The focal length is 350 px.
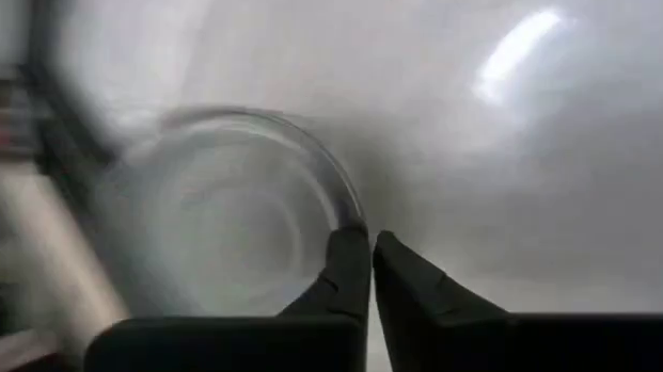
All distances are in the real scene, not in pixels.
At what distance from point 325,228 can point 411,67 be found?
71mm

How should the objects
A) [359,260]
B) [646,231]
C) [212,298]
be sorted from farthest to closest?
[212,298] > [646,231] > [359,260]

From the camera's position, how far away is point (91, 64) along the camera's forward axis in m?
0.202

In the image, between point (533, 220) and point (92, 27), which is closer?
point (533, 220)

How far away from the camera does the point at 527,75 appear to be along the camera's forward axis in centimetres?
11.3

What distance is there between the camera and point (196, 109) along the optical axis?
0.561 ft

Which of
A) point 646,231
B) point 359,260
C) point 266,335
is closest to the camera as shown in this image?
point 266,335

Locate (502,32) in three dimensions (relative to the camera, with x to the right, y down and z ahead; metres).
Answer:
(0.057, -0.052, 0.115)

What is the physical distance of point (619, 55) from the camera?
102 millimetres

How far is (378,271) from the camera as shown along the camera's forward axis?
0.091m

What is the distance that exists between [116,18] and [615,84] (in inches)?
9.02

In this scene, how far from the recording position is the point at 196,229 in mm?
156

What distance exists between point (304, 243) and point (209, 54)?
10.1cm

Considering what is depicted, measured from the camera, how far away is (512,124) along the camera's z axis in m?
0.116

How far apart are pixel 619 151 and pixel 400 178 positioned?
70mm

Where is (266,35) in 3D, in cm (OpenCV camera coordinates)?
(-2.9, -6.6, 15.2)

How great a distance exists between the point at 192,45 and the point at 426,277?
0.519 feet

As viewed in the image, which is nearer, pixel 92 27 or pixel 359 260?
pixel 359 260

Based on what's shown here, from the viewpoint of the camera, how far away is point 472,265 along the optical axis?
12.7 cm

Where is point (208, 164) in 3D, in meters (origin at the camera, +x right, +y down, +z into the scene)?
(-0.055, -0.010, 0.156)

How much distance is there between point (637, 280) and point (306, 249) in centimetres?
11.4

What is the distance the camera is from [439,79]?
12.5 centimetres
